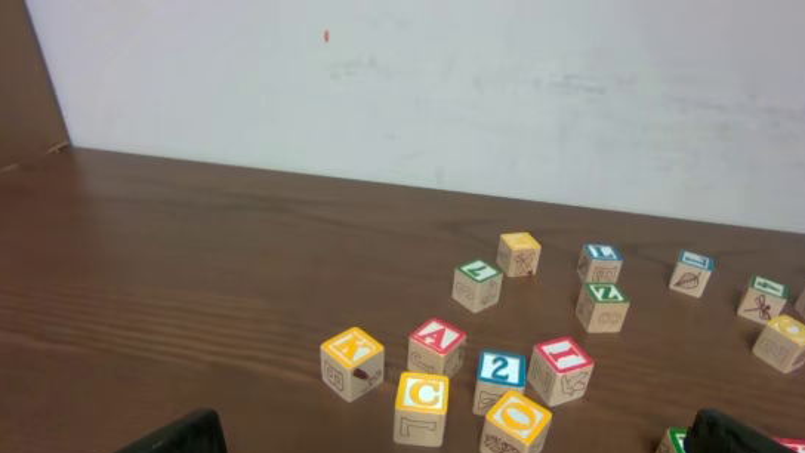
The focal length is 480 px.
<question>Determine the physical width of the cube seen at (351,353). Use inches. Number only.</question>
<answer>1.7</answer>
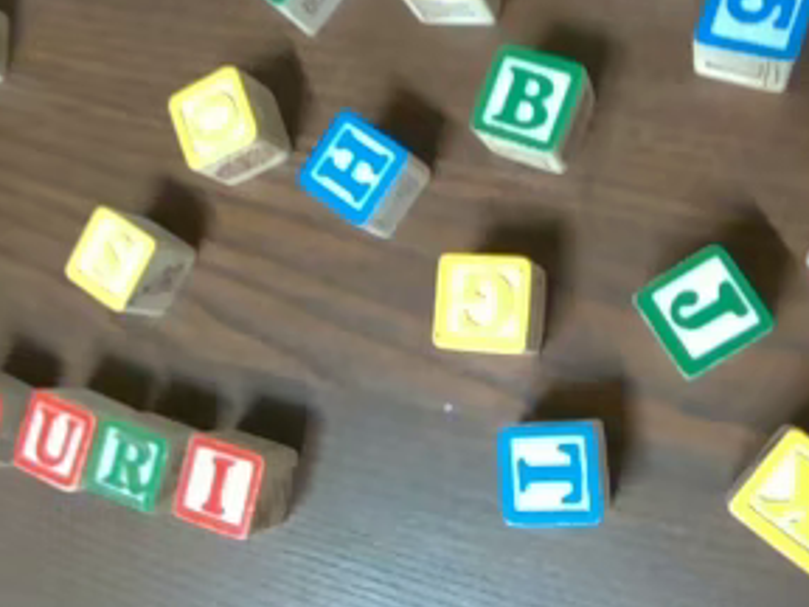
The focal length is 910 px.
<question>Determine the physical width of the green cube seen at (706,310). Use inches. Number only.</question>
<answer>1.2</answer>
